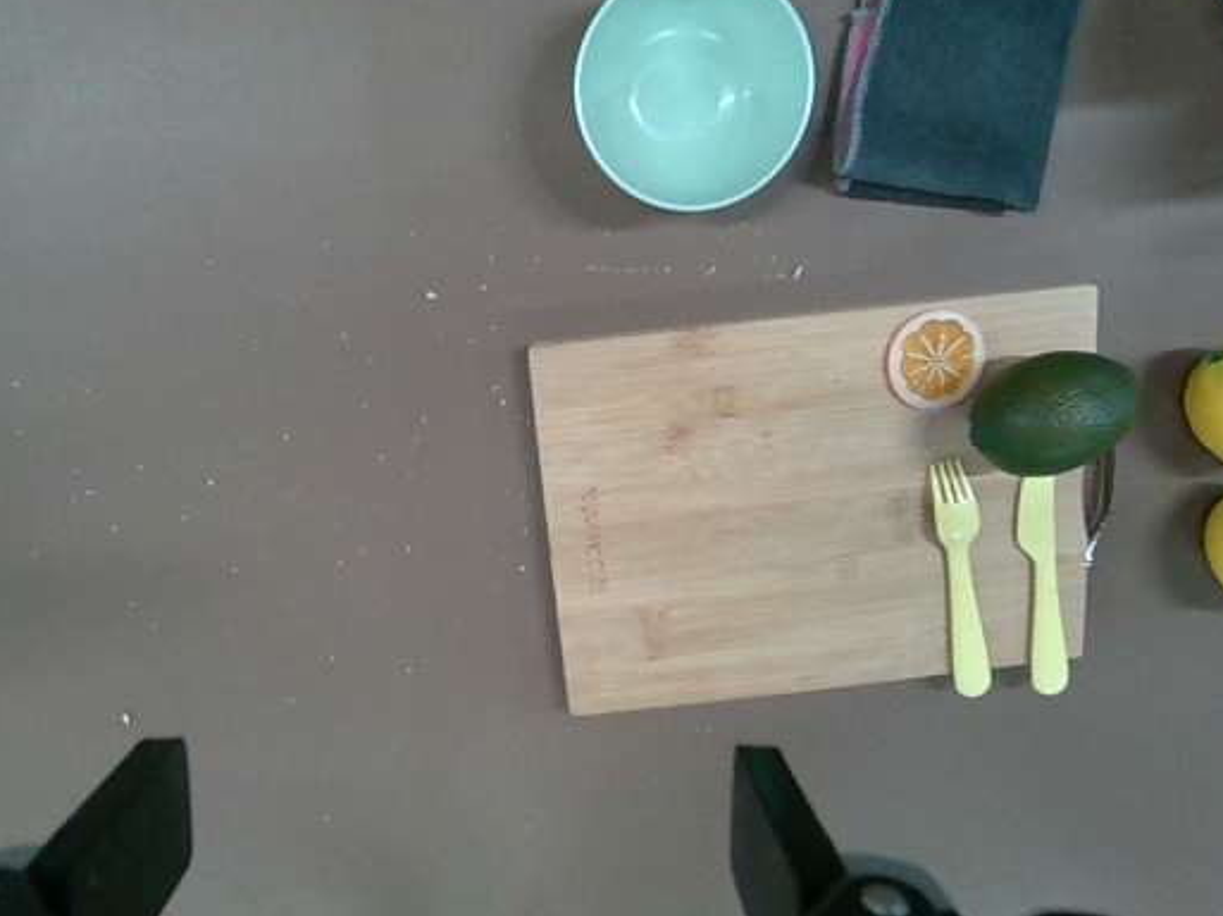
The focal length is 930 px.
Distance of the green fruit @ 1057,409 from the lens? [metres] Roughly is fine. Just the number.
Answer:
0.48
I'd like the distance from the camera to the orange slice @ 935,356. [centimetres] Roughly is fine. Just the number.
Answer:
53
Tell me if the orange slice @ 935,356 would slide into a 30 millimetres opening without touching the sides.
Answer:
no
